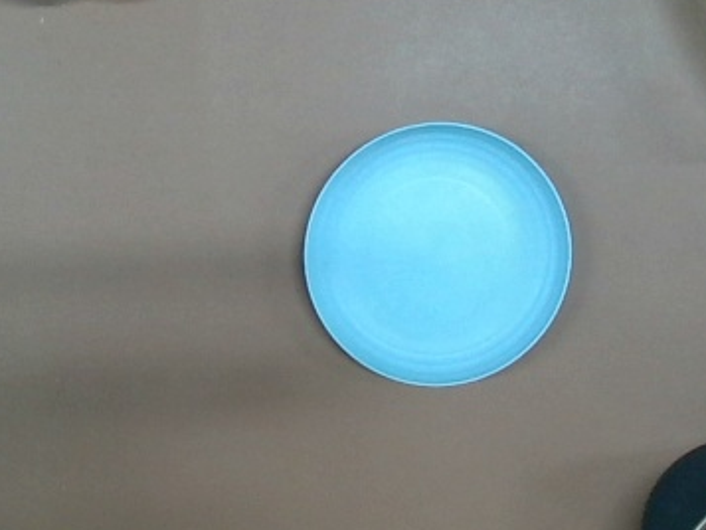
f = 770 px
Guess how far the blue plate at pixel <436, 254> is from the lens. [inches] 23.1 inches.
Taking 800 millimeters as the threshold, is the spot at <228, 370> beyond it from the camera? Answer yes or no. No.
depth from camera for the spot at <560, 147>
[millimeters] 575 millimeters.
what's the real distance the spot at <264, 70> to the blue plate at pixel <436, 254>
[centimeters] 18.8 centimeters.
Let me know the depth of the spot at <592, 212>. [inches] 22.9 inches.
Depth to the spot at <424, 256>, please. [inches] 23.1 inches.
